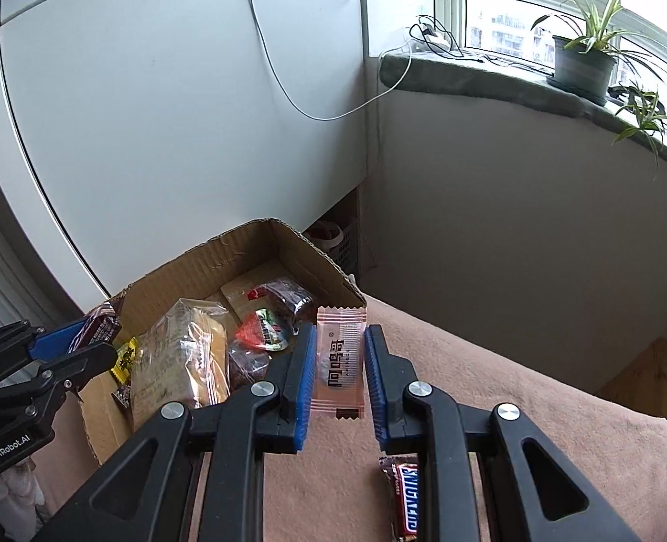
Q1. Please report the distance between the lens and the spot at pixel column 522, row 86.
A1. 36.8 cm.

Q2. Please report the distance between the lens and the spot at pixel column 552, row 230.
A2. 49.3 cm.

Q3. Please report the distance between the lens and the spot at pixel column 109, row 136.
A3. 21.9 cm.

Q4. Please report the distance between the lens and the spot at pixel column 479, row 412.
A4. 7.0 cm.

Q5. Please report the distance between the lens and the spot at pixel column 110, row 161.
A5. 23.4 cm.

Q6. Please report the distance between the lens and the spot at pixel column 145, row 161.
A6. 27.2 cm.

